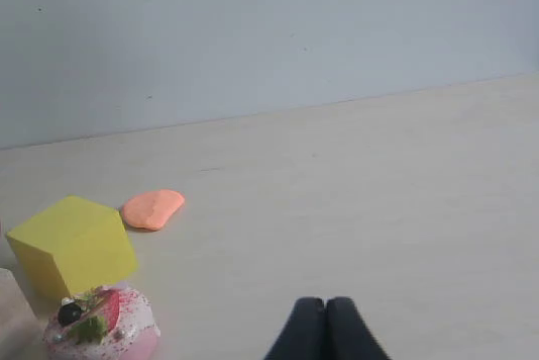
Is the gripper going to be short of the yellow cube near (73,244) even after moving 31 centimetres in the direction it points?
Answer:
no
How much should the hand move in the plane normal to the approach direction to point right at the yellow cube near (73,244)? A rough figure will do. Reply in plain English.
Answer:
To line the gripper up with the yellow cube near (73,244) in its own frame, it should move 18 centimetres left and 9 centimetres down.
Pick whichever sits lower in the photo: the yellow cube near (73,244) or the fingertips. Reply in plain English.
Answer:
The fingertips are lower in the photo.
